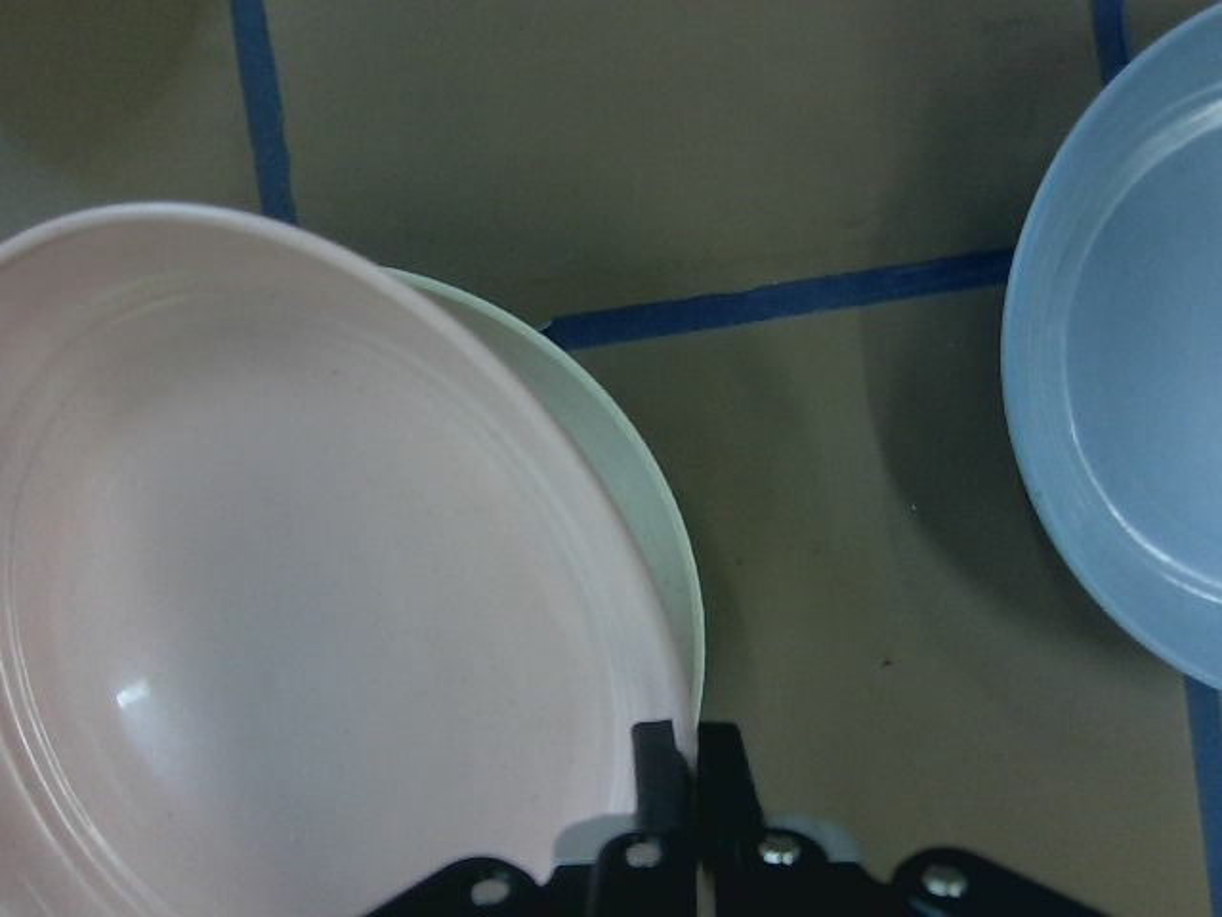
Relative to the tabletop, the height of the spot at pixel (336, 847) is 5.2 centimetres.
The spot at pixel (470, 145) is 0.0 centimetres above the tabletop.
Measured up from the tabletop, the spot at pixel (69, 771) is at 4.9 centimetres.
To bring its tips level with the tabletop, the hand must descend 9.8 centimetres.
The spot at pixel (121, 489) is 5.5 centimetres above the tabletop.
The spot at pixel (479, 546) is 6.8 centimetres above the tabletop.
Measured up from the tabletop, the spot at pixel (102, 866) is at 4.9 centimetres.
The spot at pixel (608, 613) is 7.9 centimetres above the tabletop.
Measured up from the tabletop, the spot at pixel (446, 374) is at 8.1 centimetres.
